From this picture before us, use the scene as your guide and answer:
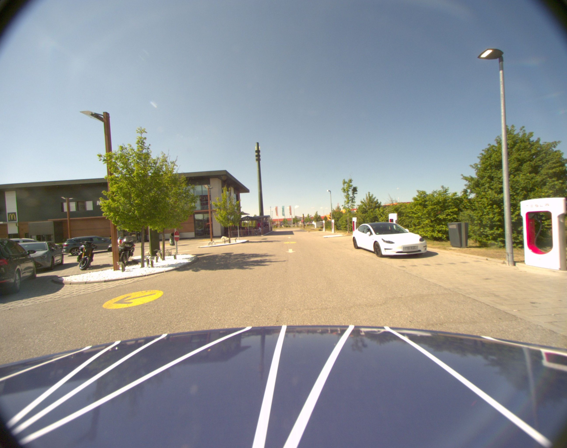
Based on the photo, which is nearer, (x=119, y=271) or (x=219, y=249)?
(x=119, y=271)

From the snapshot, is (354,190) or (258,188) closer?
(354,190)

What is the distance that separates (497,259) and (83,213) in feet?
143

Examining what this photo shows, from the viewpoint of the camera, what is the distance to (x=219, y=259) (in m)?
10.0

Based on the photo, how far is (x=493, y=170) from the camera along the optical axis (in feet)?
35.1

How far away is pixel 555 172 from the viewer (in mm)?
8897

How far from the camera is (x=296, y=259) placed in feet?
29.7

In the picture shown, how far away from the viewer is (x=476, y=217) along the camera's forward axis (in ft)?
27.6

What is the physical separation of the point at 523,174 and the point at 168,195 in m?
15.6

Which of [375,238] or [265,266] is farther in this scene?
[375,238]

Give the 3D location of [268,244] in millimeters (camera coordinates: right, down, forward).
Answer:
(-1272, 1493, 16079)

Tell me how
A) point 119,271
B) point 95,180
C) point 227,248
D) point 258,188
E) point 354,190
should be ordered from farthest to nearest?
point 258,188, point 95,180, point 354,190, point 227,248, point 119,271

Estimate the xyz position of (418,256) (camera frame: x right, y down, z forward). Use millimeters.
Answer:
(5059, 1137, 7549)

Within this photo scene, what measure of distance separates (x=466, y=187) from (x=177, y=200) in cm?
1571

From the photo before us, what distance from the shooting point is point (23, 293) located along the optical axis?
5.96m

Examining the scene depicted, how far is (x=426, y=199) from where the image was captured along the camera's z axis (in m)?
12.3

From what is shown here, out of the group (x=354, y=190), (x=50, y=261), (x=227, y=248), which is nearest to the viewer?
(x=50, y=261)

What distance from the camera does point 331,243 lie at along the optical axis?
51.2 feet

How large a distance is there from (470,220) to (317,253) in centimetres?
731

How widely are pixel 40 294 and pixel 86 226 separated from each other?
1280 inches

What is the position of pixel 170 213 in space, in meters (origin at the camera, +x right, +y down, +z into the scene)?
(-5.06, -0.56, 8.81)

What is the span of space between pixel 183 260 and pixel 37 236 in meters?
35.9

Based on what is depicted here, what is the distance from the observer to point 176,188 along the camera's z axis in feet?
29.9
